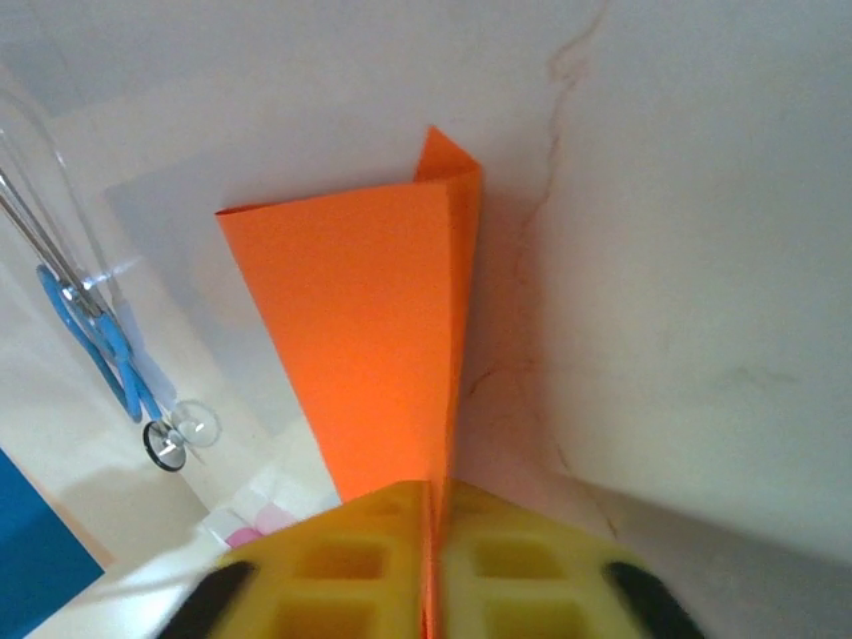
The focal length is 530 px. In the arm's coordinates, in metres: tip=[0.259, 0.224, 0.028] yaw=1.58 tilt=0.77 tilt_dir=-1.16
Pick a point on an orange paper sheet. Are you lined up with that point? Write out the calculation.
Orange paper sheet: pixel (356, 276)
Where the gripper would land if lowered straight down: (491, 442)
Error right in the image ≈ -0.030 m
Error up in the image ≈ 0.030 m
Image right, in the arm's axes = (cos(yaw), sin(yaw)) = (cos(1.58), sin(1.58)) = (-0.009, 1.000)
Image up, in the arm's axes = (-sin(yaw), cos(yaw)) = (-1.000, -0.009)
Move = error right × image right + error up × image up = -0.030 × (-0.009, 1.000) + 0.030 × (-1.000, -0.009) = (-0.030, -0.030) m
Target = tip + move = (0.259, 0.224) + (-0.030, -0.030) = (0.229, 0.194) m
Distance to move = √((-0.030)² + (-0.030)²) = 0.042 m
Lined up (within 0.02 m)? 0.042 ≥ 0.02, so no
